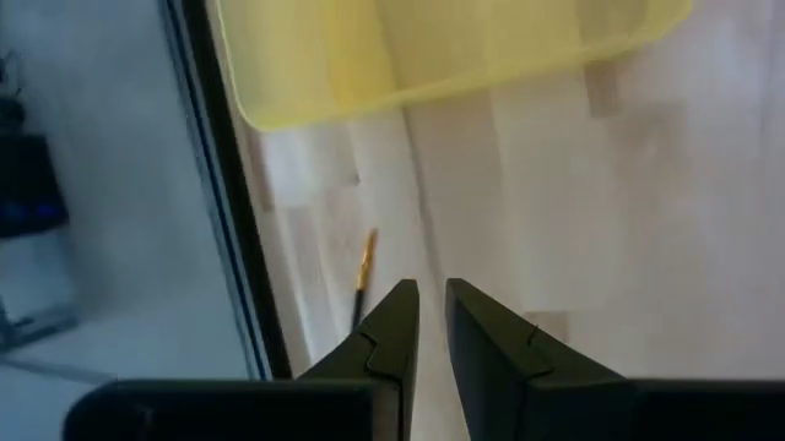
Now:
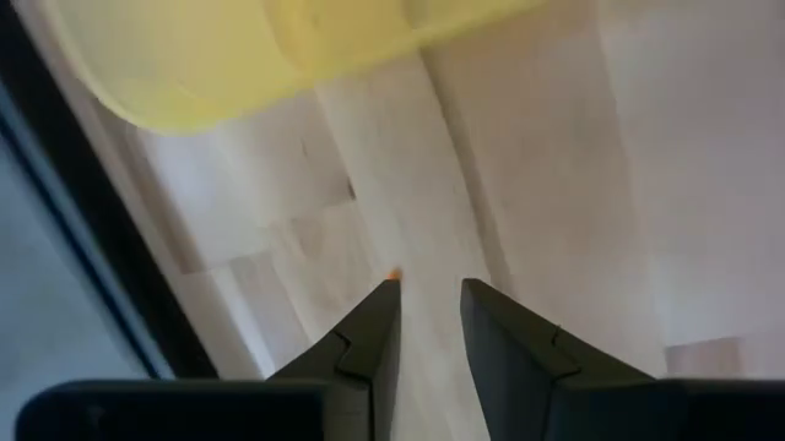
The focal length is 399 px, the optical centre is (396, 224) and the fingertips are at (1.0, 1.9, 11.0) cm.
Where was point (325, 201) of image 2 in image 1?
[342, 183]
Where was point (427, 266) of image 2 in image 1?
[391, 230]
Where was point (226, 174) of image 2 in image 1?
[295, 158]
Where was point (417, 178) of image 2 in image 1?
[392, 177]
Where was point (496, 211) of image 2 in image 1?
[431, 202]
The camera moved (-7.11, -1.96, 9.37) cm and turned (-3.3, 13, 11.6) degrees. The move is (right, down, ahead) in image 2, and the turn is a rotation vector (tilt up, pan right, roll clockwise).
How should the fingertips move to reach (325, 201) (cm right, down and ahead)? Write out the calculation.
In image 1: (342, 183)
Lens distortion: small
With the camera's turn undone = (342, 183) rotated by (3.3, -13, -11.6) degrees = (235, 179)
Parallax in x = 235 - 325 = -90 px
Pixels from centre = 235 - 396 = -161 px
Depth = (focal length * move right - pixels from centre * move ahead) / parallax = (399 * (-7.11) - (-161) * 9.37) / (-90) = (-2836.89 - (-1508.57)) / (-90) = -1328.32 / (-90) = 14.8 cm
Right of the camera = (x - centre x) * depth / focal length = (325 - 396) * 14.8 / 399 = -2.6 cm
Down from the camera = (y - centre y) * depth / focal length = (201 - 224) * 14.8 / 399 = -0.9 cm
From the fingertips = (right, down, depth) - fingertips = (-2.6, -0.9, 14.8) - (1.0, 1.9, 11.0) = (-3.6, -2.8, 3.8) cm
If I closed now, would that point be between the fingertips? no
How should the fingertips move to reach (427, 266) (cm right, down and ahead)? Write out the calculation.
In image 1: (391, 230)
Lens distortion: small
With the camera's turn undone = (391, 230) rotated by (3.3, -13, -11.6) degrees = (298, 217)
Parallax in x = 298 - 427 = -129 px
Pixels from centre = 298 - 396 = -98 px
Depth = (focal length * move right - pixels from centre * move ahead) / parallax = (399 * (-7.11) - (-98) * 9.37) / (-129) = (-2836.89 - (-918.26)) / (-129) = -1918.63 / (-129) = 14.9 cm
Right of the camera = (x - centre x) * depth / focal length = (427 - 396) * 14.9 / 399 = 1.2 cm
Down from the camera = (y - centre y) * depth / focal length = (266 - 224) * 14.9 / 399 = 1.6 cm
From the fingertips = (right, down, depth) - fingertips = (1.2, 1.6, 14.9) - (1.0, 1.9, 11.0) = (0.2, -0.3, 3.9) cm
If I closed now, would that point be between the fingertips? no
